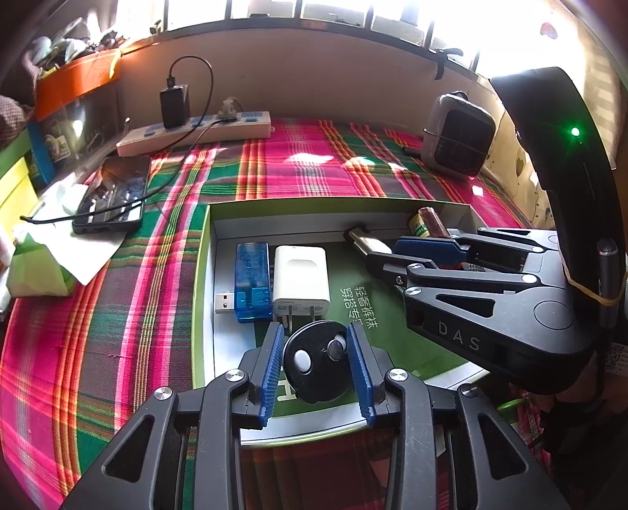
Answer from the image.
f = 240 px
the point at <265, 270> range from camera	5.6 inches
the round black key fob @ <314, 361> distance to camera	4.2 inches
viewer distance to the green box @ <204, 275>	5.0 inches
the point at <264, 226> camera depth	6.9 inches
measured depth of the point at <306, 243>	7.3 inches
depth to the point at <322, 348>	4.4 inches
